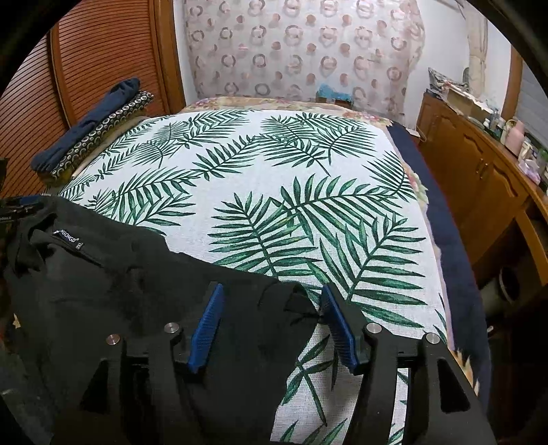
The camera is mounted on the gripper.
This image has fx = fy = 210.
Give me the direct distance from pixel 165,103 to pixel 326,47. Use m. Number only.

1.34

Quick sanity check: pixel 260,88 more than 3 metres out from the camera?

no

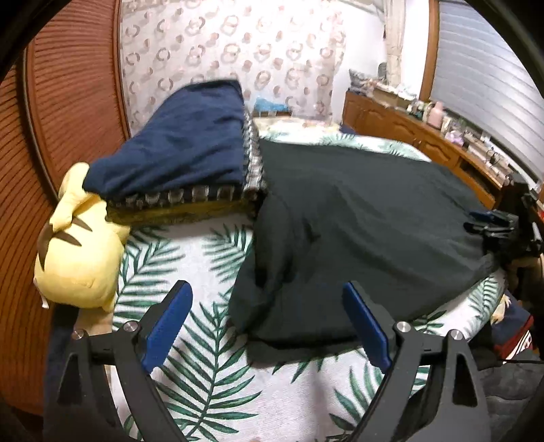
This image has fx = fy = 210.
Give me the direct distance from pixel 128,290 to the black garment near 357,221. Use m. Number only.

0.22

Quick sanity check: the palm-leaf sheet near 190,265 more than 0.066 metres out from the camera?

yes

